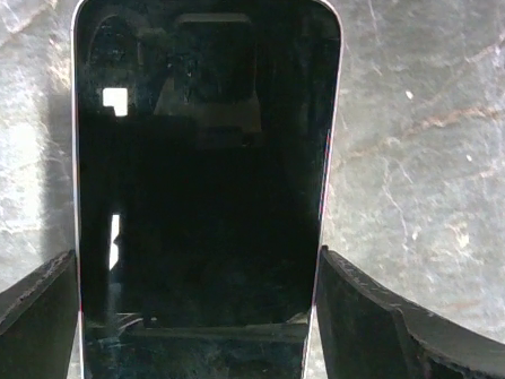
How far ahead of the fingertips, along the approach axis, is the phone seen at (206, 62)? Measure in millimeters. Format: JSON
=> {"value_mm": 30}
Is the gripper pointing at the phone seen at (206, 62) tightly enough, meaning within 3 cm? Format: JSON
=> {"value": false}
